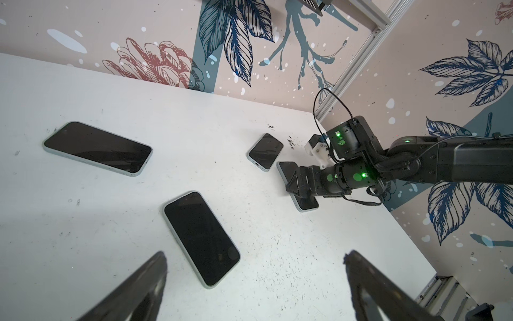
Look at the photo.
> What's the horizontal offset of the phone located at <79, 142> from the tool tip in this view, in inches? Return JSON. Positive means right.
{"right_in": -12.4}
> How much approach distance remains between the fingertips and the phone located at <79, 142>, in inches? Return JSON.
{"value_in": 9.3}
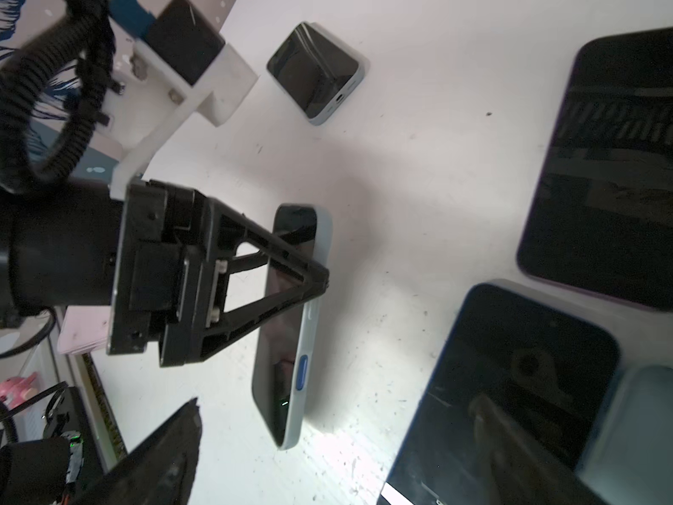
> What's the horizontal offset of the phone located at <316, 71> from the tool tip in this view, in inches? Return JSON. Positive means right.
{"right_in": -1.1}
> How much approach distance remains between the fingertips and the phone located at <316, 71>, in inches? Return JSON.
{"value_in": 11.9}
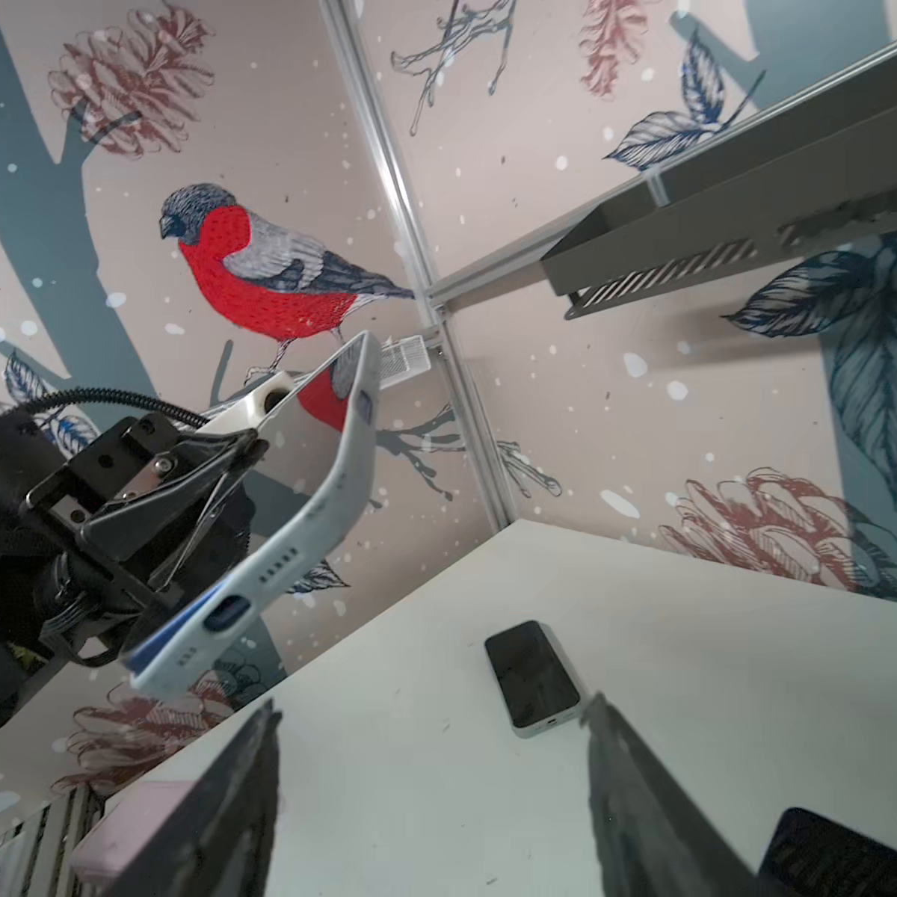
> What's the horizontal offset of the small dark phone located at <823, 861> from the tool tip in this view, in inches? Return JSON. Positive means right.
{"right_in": 9.2}
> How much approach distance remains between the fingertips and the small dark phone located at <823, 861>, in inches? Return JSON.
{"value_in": 4.2}
